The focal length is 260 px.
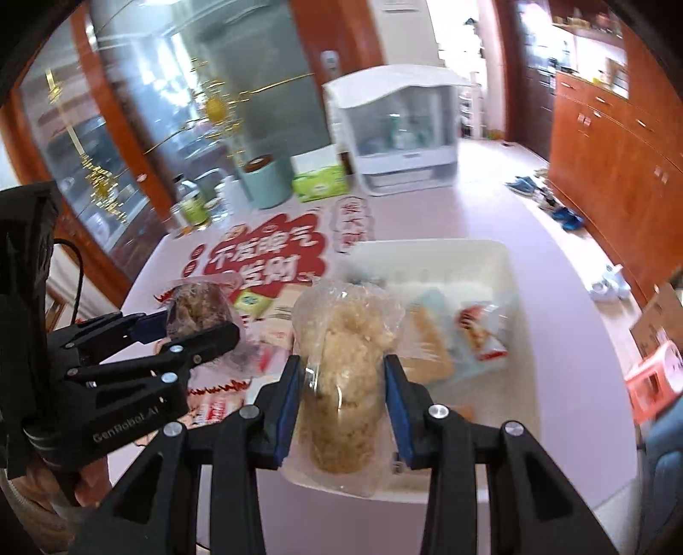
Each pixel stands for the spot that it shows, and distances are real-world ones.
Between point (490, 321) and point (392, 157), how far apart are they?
393 mm

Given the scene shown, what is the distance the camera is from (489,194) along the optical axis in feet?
1.659

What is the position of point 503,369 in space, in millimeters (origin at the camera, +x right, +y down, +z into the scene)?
(200, 93, 268)

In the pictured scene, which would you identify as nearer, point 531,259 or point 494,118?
point 531,259

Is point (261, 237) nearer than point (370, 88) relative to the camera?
No

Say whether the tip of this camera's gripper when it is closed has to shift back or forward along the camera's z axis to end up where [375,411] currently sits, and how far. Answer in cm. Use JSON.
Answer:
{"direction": "back", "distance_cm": 2.6}

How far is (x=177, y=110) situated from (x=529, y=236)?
0.956 metres

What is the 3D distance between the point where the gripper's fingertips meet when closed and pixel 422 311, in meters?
0.217

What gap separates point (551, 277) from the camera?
0.340 meters

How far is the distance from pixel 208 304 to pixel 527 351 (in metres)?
0.285

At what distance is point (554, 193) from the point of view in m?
1.434

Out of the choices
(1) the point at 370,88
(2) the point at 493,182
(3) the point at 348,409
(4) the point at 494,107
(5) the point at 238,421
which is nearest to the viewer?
(5) the point at 238,421

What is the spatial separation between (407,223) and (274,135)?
0.468 metres

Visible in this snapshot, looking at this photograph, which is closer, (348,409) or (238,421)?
(238,421)

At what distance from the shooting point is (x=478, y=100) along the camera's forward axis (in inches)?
78.39

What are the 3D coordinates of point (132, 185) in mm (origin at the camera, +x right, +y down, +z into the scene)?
(-1512, -786, 1304)

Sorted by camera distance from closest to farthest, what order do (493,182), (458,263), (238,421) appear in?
(238,421), (458,263), (493,182)

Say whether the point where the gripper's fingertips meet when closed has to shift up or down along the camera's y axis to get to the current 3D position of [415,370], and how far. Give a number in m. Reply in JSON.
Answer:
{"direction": "down", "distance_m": 0.050}

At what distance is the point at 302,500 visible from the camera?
0.791 feet

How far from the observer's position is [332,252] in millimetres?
499

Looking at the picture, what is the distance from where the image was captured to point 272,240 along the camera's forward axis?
1.888ft

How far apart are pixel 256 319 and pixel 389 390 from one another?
0.376m

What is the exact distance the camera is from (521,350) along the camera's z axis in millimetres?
231

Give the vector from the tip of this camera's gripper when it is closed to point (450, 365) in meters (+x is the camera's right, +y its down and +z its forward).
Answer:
(0.114, 0.039, 0.123)

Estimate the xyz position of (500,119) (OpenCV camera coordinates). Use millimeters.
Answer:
(1849, -2037, 2122)

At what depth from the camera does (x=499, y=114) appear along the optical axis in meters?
2.075

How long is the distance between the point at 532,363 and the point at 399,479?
17.4 cm
